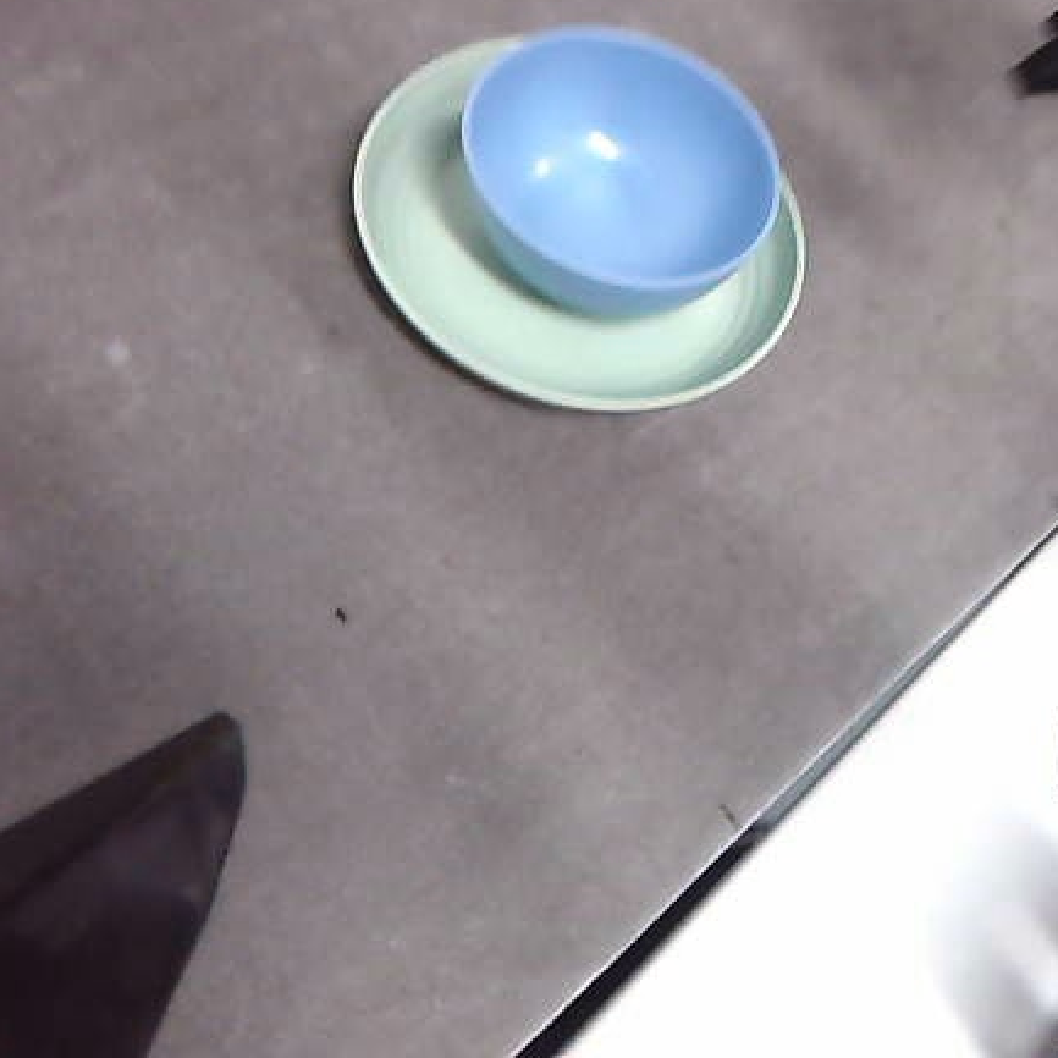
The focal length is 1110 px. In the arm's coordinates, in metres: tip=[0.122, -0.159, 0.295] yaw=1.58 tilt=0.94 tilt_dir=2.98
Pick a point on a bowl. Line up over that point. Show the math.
Bowl: at (619, 160)
Spot straight below the gripper: (468, 1023)
Offset right in the image ≈ 0.035 m
Offset up in the image ≈ 0.361 m
Image right, in the arm's axes = (cos(yaw), sin(yaw)) = (cos(1.58), sin(1.58)) = (-0.009, 1.000)
Image up, in the arm's axes = (-sin(yaw), cos(yaw)) = (-1.000, -0.009)
Move = offset right × image right + offset up × image up = 0.035 × (-0.009, 1.000) + 0.361 × (-1.000, -0.009) = (-0.361, 0.032) m
Target = tip + move = (0.122, -0.159) + (-0.361, 0.032) = (-0.239, -0.127) m
Distance to move = √((-0.361)² + 0.032²) = 0.362 m
Lined up already (within 0.02 m)? 0.362 ≥ 0.02, so no
